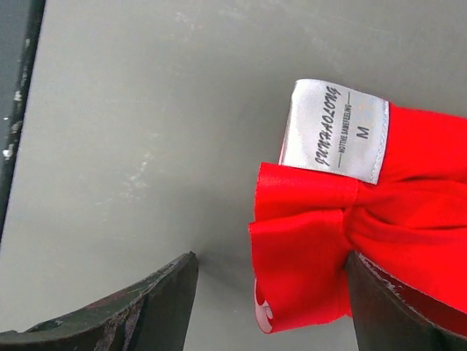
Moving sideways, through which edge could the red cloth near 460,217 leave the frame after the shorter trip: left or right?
right
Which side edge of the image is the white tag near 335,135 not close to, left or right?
left
